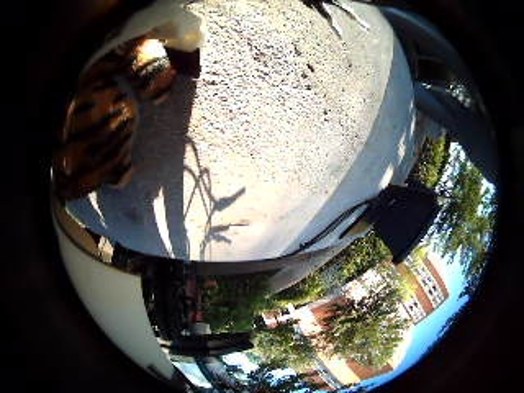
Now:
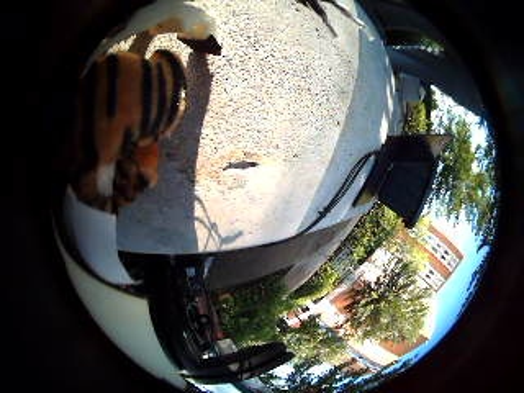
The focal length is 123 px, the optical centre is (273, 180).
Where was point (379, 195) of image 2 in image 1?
[374, 226]
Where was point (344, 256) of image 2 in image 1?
[334, 270]
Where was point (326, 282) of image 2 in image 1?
[311, 291]
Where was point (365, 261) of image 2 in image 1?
[354, 279]
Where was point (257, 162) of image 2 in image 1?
[250, 224]
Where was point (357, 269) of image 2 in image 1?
[344, 285]
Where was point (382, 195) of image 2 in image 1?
[377, 227]
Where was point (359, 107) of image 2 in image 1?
[357, 172]
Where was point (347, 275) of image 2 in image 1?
[333, 289]
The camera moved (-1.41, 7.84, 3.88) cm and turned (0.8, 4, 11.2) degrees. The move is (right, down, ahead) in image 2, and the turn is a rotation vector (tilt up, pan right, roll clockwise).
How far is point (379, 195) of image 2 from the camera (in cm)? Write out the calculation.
Match in image 1: (374, 226)
Lens distortion: too large to triangulate
Depth ≈ 63.8 cm
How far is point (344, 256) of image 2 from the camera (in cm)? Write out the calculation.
Match in image 1: (334, 270)
Lens distortion: too large to triangulate
Depth ≈ 346.3 cm
